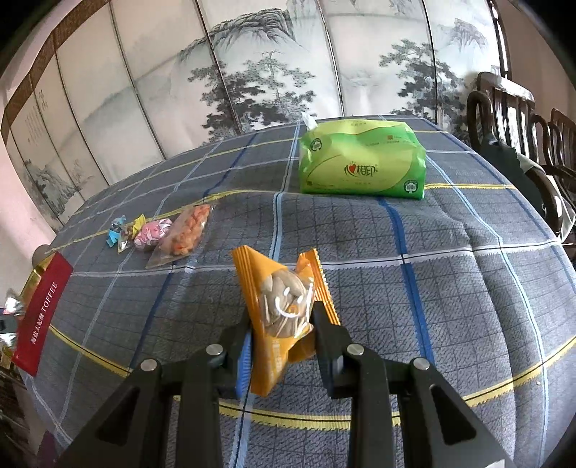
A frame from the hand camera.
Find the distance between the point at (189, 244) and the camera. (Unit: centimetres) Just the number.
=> 20.3
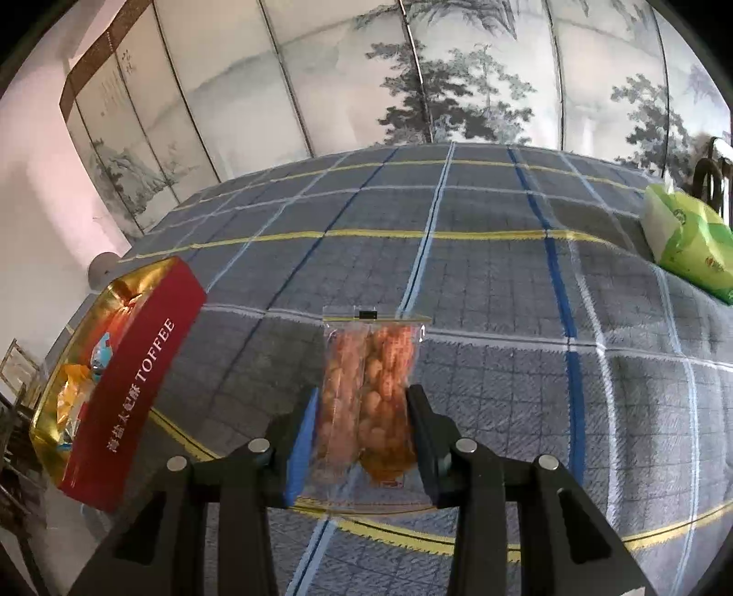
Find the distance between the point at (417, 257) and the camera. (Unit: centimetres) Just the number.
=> 21.3
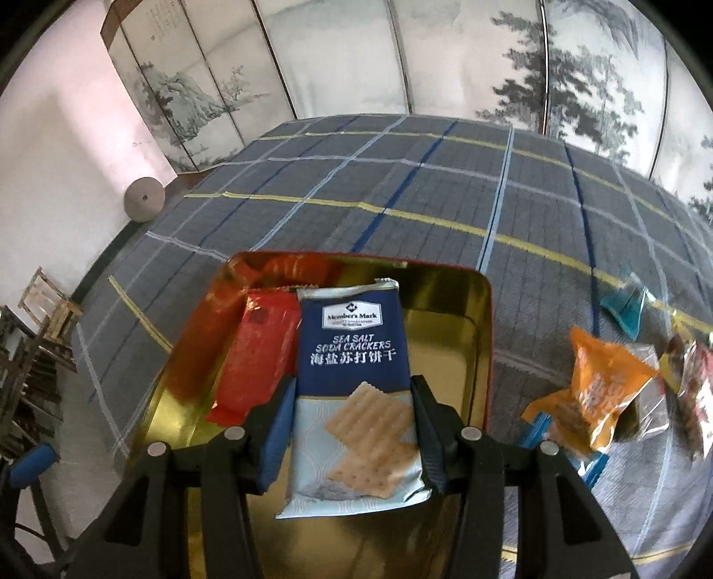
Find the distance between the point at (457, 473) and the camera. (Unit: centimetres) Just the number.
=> 6.2
